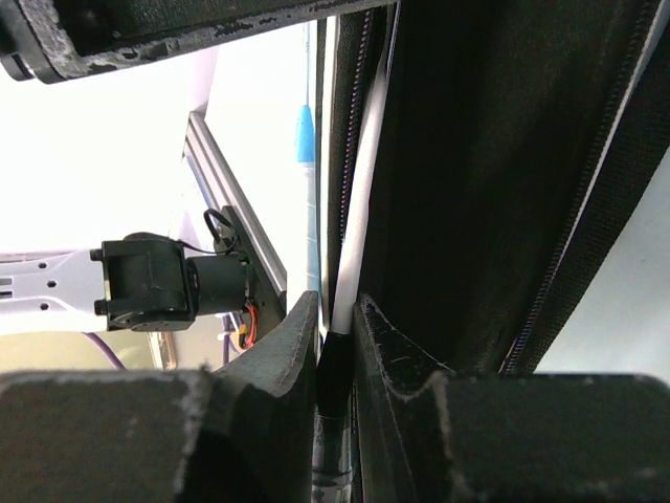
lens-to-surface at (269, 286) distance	0.419 metres.
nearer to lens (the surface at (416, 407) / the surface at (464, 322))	The surface at (416, 407).
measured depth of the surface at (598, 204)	0.170 metres.
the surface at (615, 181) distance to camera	0.165 metres.
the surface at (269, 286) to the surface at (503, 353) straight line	0.265 metres.
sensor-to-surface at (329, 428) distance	0.127 metres.
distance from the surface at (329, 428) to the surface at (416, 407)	0.093 metres.
